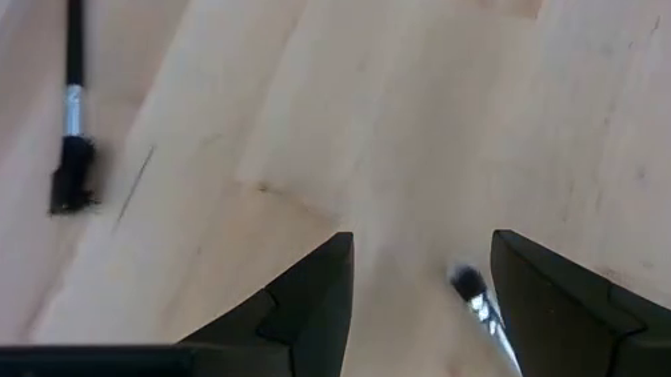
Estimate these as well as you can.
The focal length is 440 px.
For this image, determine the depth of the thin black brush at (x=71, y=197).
Roughly 15.7 cm from the viewpoint.
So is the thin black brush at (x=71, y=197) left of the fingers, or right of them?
I'd say left.
